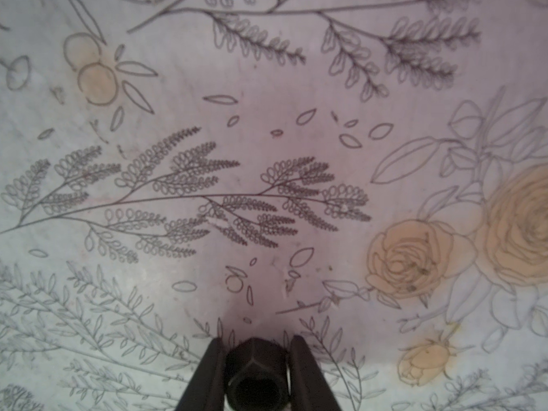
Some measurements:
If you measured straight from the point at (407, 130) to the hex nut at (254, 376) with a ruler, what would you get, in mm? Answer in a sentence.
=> Measured in 3D, the distance from the point at (407, 130) to the hex nut at (254, 376) is 85 millimetres.
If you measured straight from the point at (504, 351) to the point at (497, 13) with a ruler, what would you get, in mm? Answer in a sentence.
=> Measured in 3D, the distance from the point at (504, 351) to the point at (497, 13) is 102 millimetres.
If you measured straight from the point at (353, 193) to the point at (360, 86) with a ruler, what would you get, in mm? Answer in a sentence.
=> Measured in 3D, the distance from the point at (353, 193) to the point at (360, 86) is 28 millimetres.
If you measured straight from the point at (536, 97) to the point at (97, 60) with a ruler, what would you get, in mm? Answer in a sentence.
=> Measured in 3D, the distance from the point at (536, 97) to the point at (97, 60) is 119 millimetres.
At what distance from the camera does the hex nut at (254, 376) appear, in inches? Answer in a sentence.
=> Measured from the camera, the hex nut at (254, 376) is 3.5 inches away.
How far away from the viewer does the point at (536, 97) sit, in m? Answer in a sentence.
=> From the lens, the point at (536, 97) is about 0.079 metres away.
